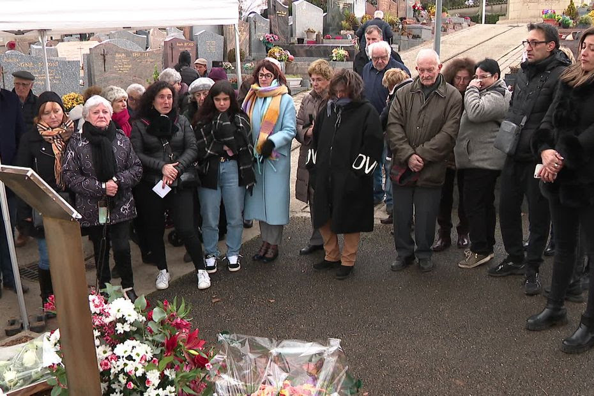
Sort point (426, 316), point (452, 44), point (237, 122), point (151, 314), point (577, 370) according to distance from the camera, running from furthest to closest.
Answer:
point (452, 44)
point (237, 122)
point (426, 316)
point (577, 370)
point (151, 314)

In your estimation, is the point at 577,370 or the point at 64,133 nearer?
the point at 577,370

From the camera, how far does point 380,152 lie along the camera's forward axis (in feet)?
16.8

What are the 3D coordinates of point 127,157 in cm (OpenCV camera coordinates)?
(-133, -32, 478)

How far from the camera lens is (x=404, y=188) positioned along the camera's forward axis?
17.6ft

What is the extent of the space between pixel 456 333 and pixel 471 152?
64.7 inches

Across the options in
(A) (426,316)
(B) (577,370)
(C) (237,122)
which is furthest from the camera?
(C) (237,122)

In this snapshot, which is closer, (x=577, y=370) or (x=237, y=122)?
(x=577, y=370)

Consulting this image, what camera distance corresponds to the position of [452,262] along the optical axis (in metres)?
5.59

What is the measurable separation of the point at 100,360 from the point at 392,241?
4449 mm

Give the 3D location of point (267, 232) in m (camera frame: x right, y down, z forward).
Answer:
(-0.28, 0.33, 5.80)

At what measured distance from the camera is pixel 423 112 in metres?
5.17

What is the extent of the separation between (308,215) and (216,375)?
469cm

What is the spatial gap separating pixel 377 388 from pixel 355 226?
5.91ft

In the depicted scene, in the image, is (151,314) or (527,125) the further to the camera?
(527,125)

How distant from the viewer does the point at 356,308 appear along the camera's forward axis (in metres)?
4.77

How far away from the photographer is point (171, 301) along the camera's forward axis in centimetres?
504

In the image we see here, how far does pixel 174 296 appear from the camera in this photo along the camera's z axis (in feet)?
16.7

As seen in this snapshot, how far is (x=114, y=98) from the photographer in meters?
5.52

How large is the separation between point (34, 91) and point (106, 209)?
7127 millimetres

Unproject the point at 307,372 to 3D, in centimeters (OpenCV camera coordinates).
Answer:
(4, 72, 253)

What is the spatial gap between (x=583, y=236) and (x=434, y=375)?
1365 mm

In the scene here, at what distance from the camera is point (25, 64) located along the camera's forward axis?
10938 mm
